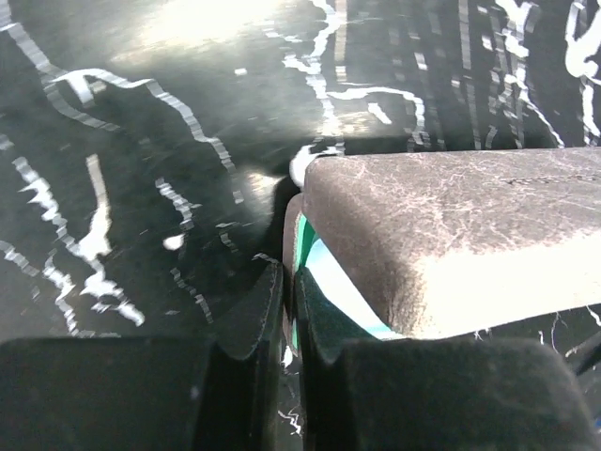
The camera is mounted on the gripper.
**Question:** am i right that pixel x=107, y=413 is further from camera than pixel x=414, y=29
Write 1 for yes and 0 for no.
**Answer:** 0

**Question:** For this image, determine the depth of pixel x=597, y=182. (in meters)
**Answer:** 0.112 m or so.

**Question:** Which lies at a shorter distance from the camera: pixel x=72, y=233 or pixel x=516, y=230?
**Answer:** Pixel x=516, y=230 is nearer the lens.

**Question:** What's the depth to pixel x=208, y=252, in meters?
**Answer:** I'd estimate 0.139 m.

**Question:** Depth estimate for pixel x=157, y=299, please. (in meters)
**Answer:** Looks like 0.140 m.

